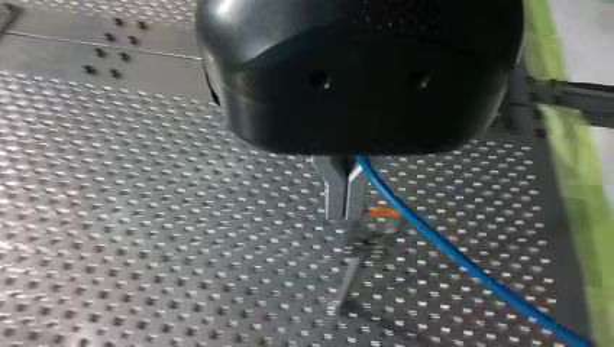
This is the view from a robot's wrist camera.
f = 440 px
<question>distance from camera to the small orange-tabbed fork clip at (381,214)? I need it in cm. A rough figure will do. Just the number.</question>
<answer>44</answer>
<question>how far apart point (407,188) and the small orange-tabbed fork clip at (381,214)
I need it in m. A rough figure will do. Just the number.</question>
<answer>0.04</answer>
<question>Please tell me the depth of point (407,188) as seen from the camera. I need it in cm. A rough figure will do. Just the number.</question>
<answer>46</answer>
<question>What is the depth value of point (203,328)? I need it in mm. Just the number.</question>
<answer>364</answer>
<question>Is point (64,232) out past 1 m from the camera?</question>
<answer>no</answer>
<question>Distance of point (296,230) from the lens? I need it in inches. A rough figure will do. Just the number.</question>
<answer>17</answer>
